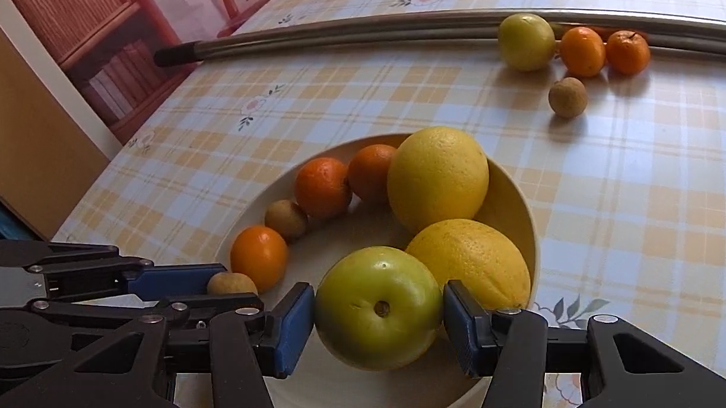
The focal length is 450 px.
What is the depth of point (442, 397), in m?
0.177
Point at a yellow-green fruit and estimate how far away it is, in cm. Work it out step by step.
Location: (436, 178)
Edge pixels: (387, 189), (487, 162)
Size in the image = √((487 - 387)² + (189 - 162)²) = 104 px
True size ≈ 5.6 cm
Distance from the camera = focal length · true size / size in the image = 450 · 5.6 / 104 = 24.2 cm
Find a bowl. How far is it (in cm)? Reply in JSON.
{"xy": [433, 384], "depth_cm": 19.3}
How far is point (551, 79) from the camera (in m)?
0.318
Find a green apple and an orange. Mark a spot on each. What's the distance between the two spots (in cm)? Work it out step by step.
Green apple: at (377, 309), depth ≈ 13.0 cm
Orange: at (258, 250), depth ≈ 25.8 cm
Difference across the image ≈ 7.1 cm
Depth difference = 25.8 - 13.0 = 12.8 cm
Straight-line distance = √(difference across the image² + depth difference²) = √(7.1² + 12.8²) = 14.6 cm
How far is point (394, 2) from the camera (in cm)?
50.8
